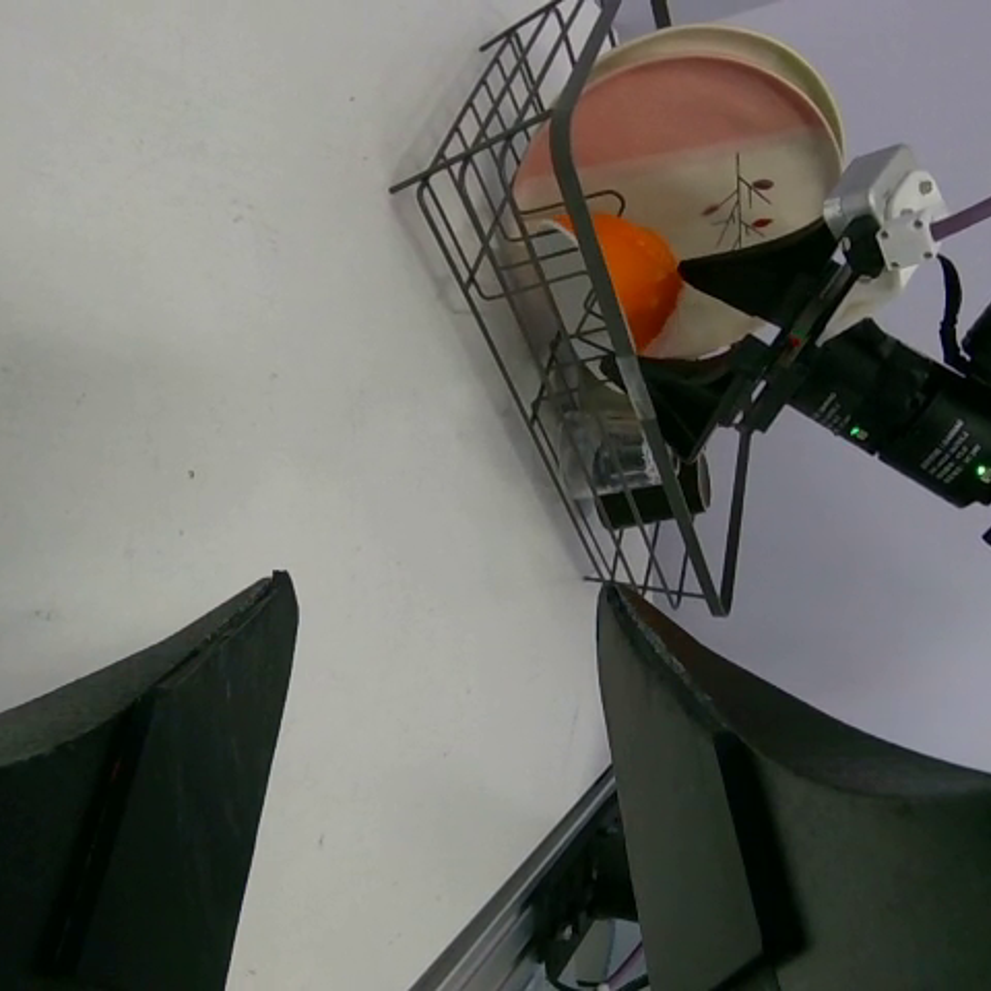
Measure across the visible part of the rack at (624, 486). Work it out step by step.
True span ≈ 50.6 cm
Opposite edges: (489, 42), (655, 593)
Span in pixels = sqrt((655 - 489)^2 + (593 - 42)^2) = 575 px
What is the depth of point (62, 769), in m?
0.07
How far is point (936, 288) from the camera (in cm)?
74.0
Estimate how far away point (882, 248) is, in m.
0.34
